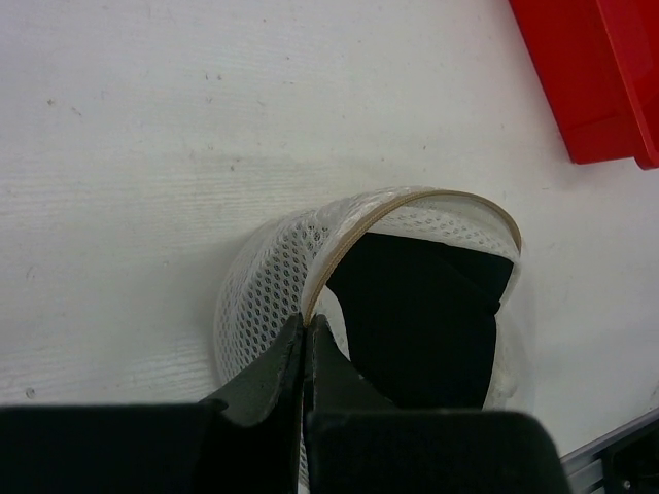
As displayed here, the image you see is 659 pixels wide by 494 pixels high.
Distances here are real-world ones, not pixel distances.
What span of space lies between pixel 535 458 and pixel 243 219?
244 mm

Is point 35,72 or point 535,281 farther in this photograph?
point 535,281

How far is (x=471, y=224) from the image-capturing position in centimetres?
19.7

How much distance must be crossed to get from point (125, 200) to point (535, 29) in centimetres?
39.2

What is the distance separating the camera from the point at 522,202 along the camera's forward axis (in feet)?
1.27

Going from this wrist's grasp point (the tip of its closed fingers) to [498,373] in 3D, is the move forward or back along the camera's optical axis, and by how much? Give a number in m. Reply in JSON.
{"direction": "forward", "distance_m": 0.071}

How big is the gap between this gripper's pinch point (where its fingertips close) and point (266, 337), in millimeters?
43

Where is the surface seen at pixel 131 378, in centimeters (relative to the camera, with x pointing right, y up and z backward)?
(-11.7, -7.3, -22.8)

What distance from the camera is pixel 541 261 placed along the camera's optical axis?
39.7 cm

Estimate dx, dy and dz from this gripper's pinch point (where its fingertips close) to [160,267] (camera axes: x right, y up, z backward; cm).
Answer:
(-9.6, 1.5, -8.8)

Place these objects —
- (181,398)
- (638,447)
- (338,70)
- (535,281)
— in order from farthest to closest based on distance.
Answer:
(638,447) > (535,281) > (338,70) > (181,398)

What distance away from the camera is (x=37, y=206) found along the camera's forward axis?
21.0 cm

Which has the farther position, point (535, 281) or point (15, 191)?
point (535, 281)

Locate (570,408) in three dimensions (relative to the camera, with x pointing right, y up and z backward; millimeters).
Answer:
(246, -165, -415)

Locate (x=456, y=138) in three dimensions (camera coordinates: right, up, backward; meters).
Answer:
(0.105, 0.098, -0.350)

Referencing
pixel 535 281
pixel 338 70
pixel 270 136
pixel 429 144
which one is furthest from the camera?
pixel 535 281

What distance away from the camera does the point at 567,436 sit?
0.41m

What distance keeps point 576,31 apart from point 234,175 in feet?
1.07

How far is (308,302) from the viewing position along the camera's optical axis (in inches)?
5.45

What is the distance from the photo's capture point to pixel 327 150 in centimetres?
29.1

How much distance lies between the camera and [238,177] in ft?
0.85

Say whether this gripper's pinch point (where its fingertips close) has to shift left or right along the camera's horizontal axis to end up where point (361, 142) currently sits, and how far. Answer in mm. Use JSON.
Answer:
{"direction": "right", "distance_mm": 28}

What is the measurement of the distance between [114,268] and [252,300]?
0.10 metres

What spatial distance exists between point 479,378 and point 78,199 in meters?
0.24

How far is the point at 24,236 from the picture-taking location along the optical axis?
0.21 meters

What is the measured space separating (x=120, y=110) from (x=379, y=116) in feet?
0.59
